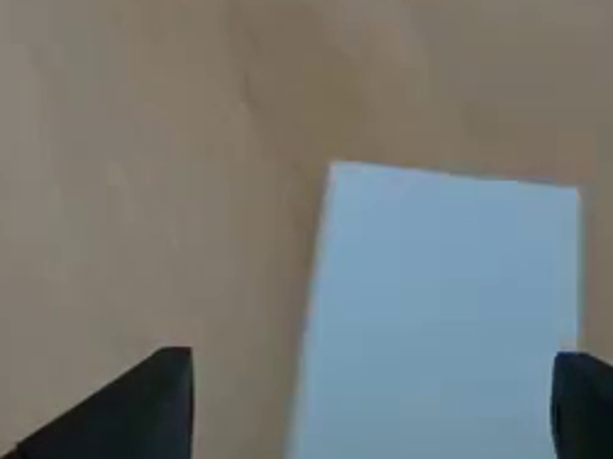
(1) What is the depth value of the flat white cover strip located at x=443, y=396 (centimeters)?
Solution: 14.8 cm
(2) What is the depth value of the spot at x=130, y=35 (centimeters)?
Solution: 18.8 cm
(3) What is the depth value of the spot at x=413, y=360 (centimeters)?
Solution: 15.1 cm
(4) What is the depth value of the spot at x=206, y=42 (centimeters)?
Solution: 18.7 cm
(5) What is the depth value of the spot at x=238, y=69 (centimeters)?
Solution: 18.3 cm
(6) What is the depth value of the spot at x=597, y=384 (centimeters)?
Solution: 9.0 cm
